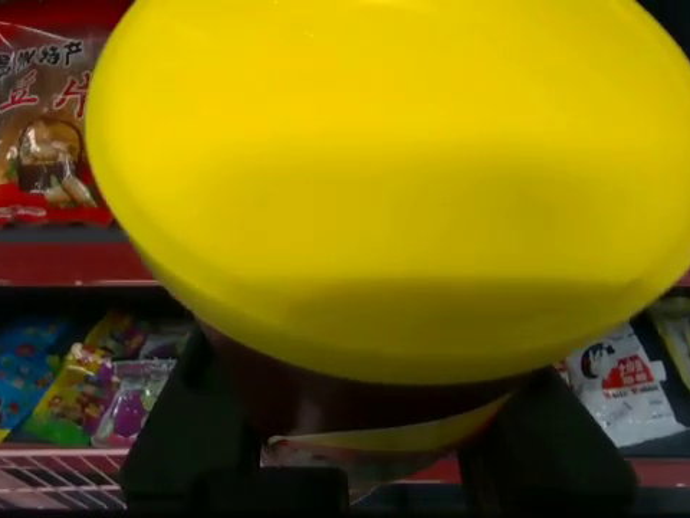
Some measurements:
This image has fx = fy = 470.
Tell me the depth offset from the spot at pixel (13, 128) to the spot at pixel (603, 400). Answer in a sentence. -> From the camera, the spot at pixel (603, 400) is more distant than the spot at pixel (13, 128) by 29.8 centimetres.
Tell me the depth offset from the spot at pixel (2, 148) to the spot at pixel (138, 410). Answer in a sentence. -> From the camera, the spot at pixel (138, 410) is more distant than the spot at pixel (2, 148) by 26.9 centimetres.
How far away does the spot at pixel (74, 114) sit from the point where this was shot? Answer in a sentence. -> The camera is separated from the spot at pixel (74, 114) by 39.8 centimetres.
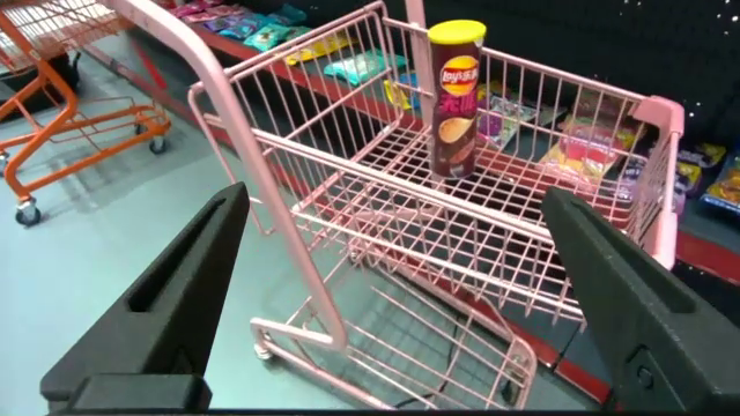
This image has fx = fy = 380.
Tell me the depth offset from the spot at pixel (293, 357) to the spot at pixel (102, 185). Answer in a sentence. -> From the camera, the spot at pixel (102, 185) is more distant than the spot at pixel (293, 357) by 61.5 centimetres.
How far away does the spot at pixel (549, 57) sit from the point where this was shot? Answer in a sentence. -> The camera is separated from the spot at pixel (549, 57) by 82.7 centimetres.
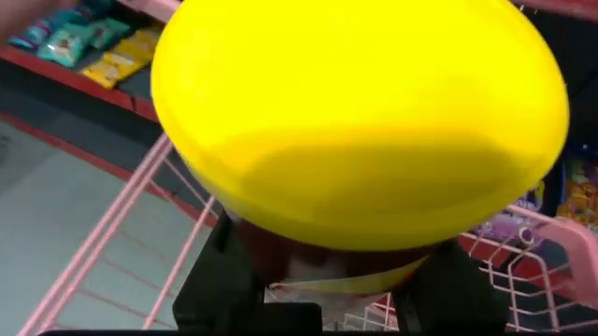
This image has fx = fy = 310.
How far away does the spot at pixel (35, 295) sit from the point where this was shot? Answer in a sentence. -> The camera is separated from the spot at pixel (35, 295) by 93.6 centimetres.
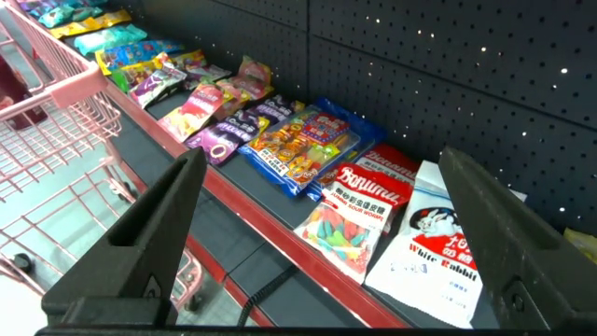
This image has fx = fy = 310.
How far away does the spot at pixel (140, 278) sit from the point where this was shot? Answer in a sentence. -> The camera is separated from the spot at pixel (140, 278) by 7.6 centimetres.
